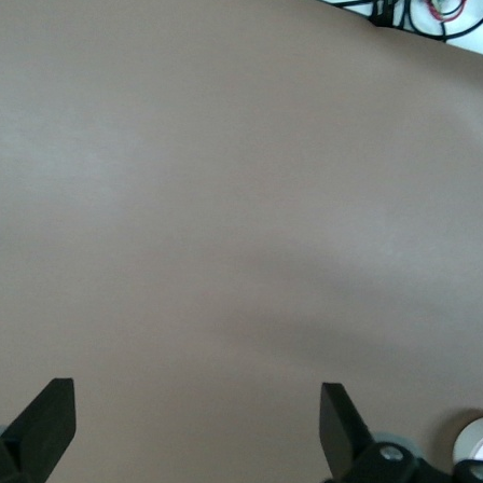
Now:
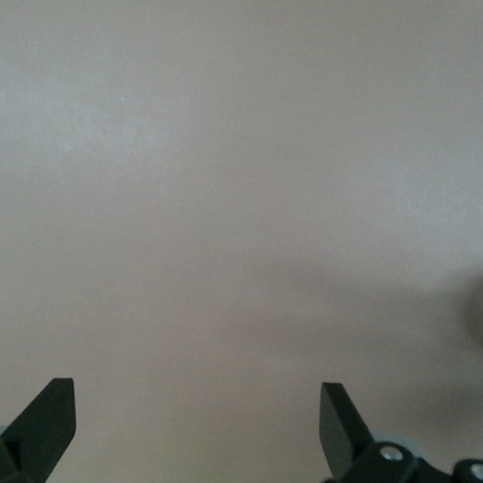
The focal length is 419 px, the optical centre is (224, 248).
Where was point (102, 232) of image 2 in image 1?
[0, 340]
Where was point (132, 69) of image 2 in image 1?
[42, 153]
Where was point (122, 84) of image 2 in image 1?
[30, 170]
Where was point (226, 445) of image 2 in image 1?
out of view
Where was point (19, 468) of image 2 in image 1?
on the gripper
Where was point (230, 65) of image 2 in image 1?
[158, 154]
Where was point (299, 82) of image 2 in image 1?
[238, 177]
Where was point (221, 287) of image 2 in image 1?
[140, 407]
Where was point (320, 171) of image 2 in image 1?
[260, 279]
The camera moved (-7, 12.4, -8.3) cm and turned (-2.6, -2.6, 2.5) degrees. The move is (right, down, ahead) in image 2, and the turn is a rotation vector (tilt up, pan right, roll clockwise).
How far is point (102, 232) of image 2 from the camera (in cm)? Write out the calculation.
Match in image 1: (0, 340)
Lens distortion: small
Corrected for the turn = (0, 340) rotated by (2.6, 2.6, -2.5) degrees = (29, 327)
Parallax in y = 327 - 232 = 95 px
Pixels from centre = 327 - 248 = 79 px
Depth = (focal length × move down - pixels from centre × move ahead) / parallax = (419 × 12.4 - 79 × (-8.3)) / 95 = (5195.6 - (-655.7)) / 95 = 5851.3 / 95 = 61.6 cm
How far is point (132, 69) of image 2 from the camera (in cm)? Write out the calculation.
Match in image 1: (42, 153)
Lens distortion: small
Corrected for the turn = (42, 153) rotated by (2.6, 2.6, -2.5) degrees = (58, 142)
Parallax in x = 58 - 132 = -74 px
Pixels from centre = 58 - 224 = -166 px
Depth = (focal length × move right - pixels from centre × move ahead) / parallax = (419 × (-7) - (-166) × (-8.3)) / (-74) = (-2933 - 1377.8) / (-74) = -4310.8 / (-74) = 58.3 cm
